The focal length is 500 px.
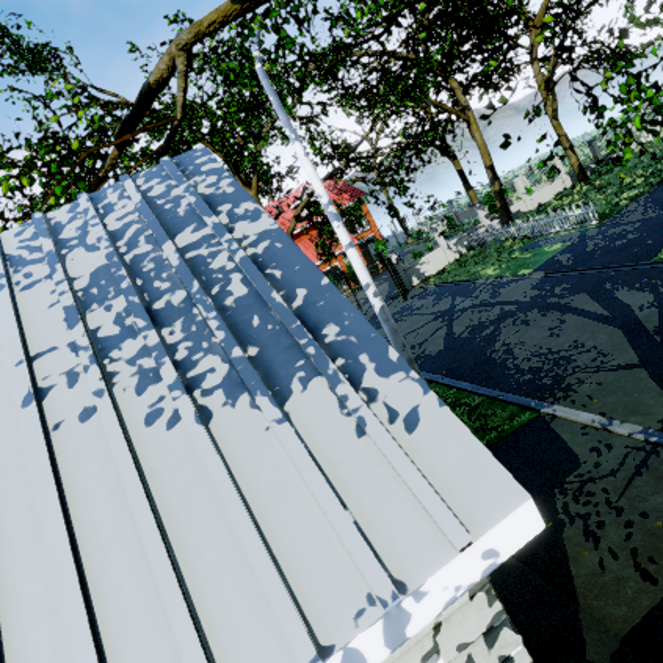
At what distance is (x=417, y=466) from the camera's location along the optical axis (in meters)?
3.01

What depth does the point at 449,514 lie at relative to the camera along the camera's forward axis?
278 centimetres

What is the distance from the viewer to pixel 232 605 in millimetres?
2701

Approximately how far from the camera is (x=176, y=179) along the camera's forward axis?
5.11 metres

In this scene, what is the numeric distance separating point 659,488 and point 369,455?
5.94 meters

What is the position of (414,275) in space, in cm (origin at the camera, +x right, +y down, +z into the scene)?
(486, -339, 2931)

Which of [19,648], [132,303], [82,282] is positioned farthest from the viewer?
[82,282]

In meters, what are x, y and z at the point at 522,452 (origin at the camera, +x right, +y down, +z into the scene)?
(3.46, 2.16, 9.25)

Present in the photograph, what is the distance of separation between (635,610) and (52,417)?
6.09 meters

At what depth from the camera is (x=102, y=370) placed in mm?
3765

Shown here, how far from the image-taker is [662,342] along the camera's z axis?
1043 centimetres

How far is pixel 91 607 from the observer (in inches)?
110

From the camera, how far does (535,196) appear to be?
31.6m

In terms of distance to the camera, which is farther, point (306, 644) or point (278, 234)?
point (278, 234)

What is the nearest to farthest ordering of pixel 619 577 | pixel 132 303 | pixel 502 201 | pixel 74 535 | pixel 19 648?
pixel 19 648 → pixel 74 535 → pixel 132 303 → pixel 619 577 → pixel 502 201

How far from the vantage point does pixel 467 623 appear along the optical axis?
10.8ft

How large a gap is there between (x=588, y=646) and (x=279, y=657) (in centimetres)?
433

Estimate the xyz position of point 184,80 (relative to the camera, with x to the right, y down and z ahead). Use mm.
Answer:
(-1887, -3219, 6221)

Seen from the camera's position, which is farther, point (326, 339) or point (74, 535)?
point (326, 339)

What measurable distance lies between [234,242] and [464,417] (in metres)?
8.44

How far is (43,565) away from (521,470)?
25.1 ft

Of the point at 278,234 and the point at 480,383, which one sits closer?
the point at 278,234

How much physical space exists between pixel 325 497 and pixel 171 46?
5900 millimetres
